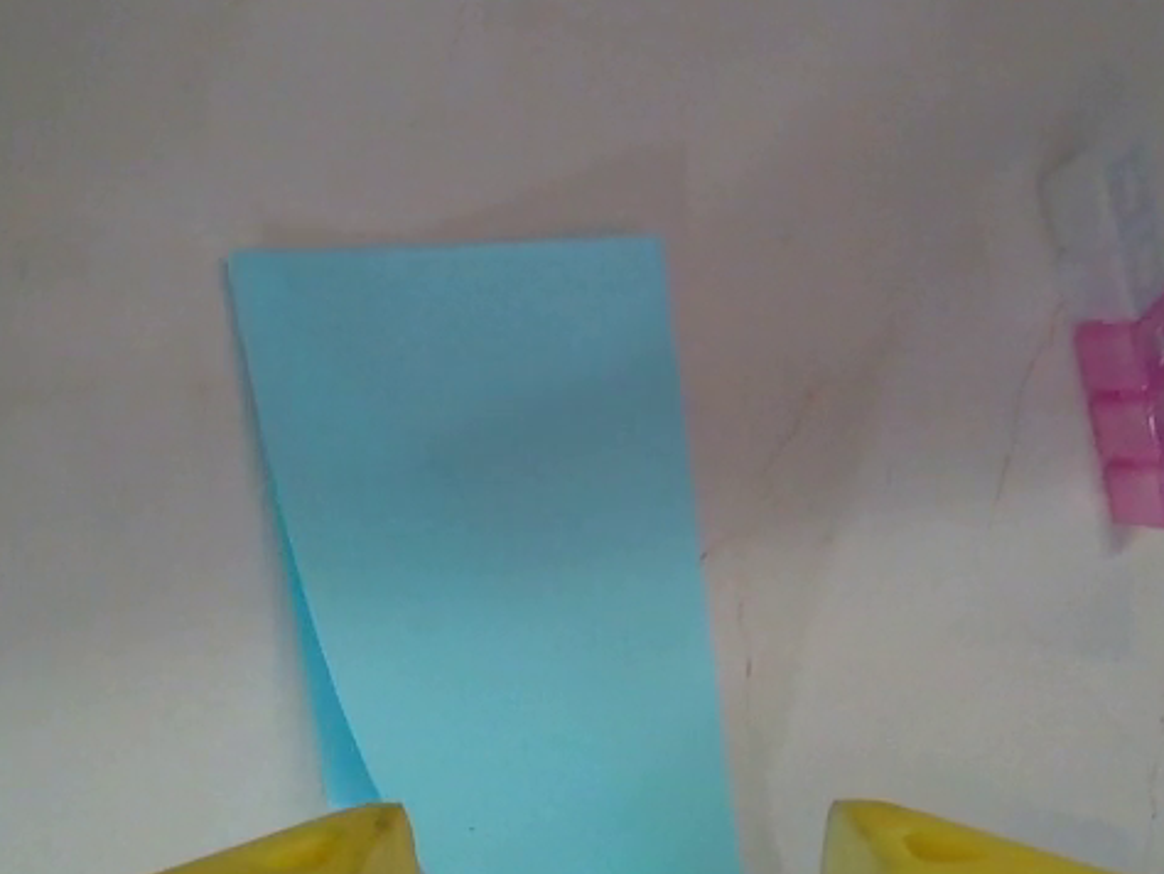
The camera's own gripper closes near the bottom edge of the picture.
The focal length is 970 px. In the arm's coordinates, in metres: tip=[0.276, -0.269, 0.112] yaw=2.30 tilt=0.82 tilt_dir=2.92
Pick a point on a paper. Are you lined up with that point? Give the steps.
Paper: pixel (467, 406)
Spot straight below the gripper: (243, 691)
Gap right in the picture ≈ 0.046 m
Gap up in the picture ≈ 0.051 m
Picture right, in the arm's axes = (cos(yaw), sin(yaw)) = (cos(2.30), sin(2.30)) = (-0.666, 0.746)
Picture up, in the arm's axes = (-sin(yaw), cos(yaw)) = (-0.746, -0.666)
Move = gap right · picture right + gap up · picture up = 0.046 · (-0.666, 0.746) + 0.051 · (-0.746, -0.666) = (-0.069, 0.000) m
Goal = tip + move = (0.276, -0.269) + (-0.069, 0.000) = (0.207, -0.269) m
Length of the move = √((-0.069)² + 0.000²) = 0.069 m
Lined up (within 0.02 m)? 0.069 ≥ 0.02, so no
